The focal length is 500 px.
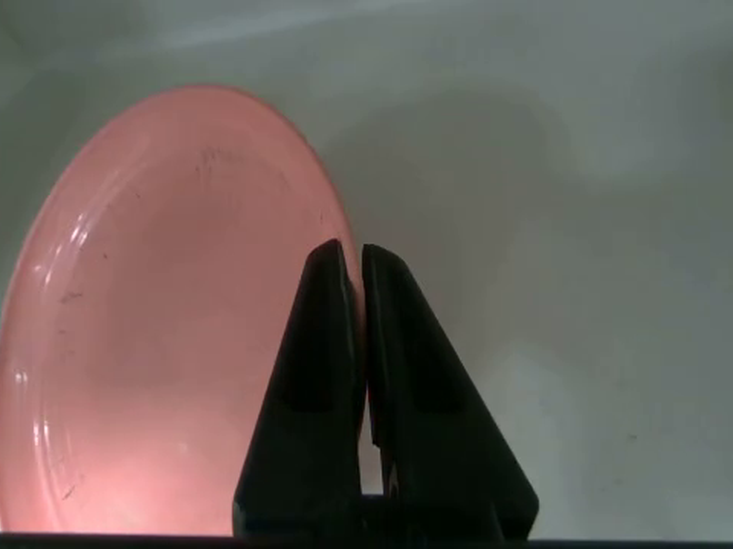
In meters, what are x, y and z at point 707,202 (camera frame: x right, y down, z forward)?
(0.152, -0.032, 0.238)

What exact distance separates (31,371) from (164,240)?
0.250ft

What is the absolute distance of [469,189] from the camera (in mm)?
267

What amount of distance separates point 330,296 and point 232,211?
2.67 inches

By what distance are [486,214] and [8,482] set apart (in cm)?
23.4

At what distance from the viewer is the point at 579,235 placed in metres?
0.243

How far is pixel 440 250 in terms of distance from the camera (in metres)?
0.254

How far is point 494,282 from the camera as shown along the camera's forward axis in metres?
0.236

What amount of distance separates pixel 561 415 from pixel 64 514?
179 millimetres

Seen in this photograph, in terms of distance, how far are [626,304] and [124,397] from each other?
0.199 m

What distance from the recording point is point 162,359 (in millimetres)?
165

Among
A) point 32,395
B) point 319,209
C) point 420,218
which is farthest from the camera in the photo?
point 420,218

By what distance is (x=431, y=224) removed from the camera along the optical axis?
10.39 inches

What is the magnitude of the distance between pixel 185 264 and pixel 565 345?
15.0 centimetres

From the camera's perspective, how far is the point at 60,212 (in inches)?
7.11

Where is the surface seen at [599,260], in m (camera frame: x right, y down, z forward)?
(0.102, -0.007, 0.232)

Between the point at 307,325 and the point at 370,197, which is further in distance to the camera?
the point at 370,197

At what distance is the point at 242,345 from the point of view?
0.149 meters

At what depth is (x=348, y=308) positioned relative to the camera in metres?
0.100

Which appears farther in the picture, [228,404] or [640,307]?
[640,307]

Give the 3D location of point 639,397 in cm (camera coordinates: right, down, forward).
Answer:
(9.6, 4.4, 18.7)

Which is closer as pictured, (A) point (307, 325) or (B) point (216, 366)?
(A) point (307, 325)

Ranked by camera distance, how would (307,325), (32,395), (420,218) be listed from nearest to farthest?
(307,325), (32,395), (420,218)
